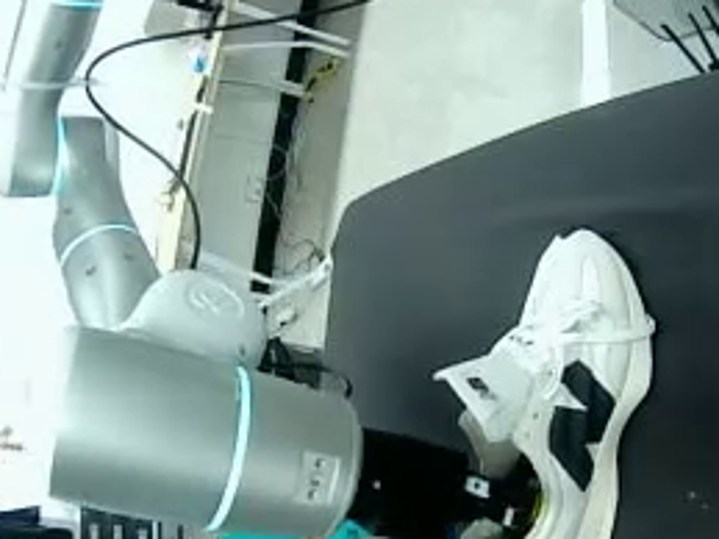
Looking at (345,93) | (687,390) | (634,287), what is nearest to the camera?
(687,390)

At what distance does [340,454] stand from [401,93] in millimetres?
2430

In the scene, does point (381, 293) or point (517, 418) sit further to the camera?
point (381, 293)

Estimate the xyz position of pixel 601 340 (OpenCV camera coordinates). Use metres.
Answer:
(0.186, 0.050, 0.423)

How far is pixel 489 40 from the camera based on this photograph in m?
2.041

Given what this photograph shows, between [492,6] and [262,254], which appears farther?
[262,254]

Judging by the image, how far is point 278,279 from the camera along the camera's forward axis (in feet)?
11.467

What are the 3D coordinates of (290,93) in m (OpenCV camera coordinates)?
(-0.461, -1.164, 3.704)

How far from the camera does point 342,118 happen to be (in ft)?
10.080

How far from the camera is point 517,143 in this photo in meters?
0.629

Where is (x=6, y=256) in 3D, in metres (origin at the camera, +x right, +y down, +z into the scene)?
(-1.956, -0.164, 2.840)

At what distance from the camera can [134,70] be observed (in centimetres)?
328.5

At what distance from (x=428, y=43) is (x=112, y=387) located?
8.040 ft

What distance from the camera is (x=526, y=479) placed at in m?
0.422

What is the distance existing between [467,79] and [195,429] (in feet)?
6.779

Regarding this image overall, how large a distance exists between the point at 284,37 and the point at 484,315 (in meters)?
3.410

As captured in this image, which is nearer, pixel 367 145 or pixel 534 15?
pixel 534 15

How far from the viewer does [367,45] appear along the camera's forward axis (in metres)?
2.995

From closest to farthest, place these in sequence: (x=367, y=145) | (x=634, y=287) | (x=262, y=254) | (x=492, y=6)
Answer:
(x=634, y=287) < (x=492, y=6) < (x=367, y=145) < (x=262, y=254)

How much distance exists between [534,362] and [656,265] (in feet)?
0.442

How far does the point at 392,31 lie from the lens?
9.045 feet

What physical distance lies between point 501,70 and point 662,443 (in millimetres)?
1788

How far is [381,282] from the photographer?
83.9cm
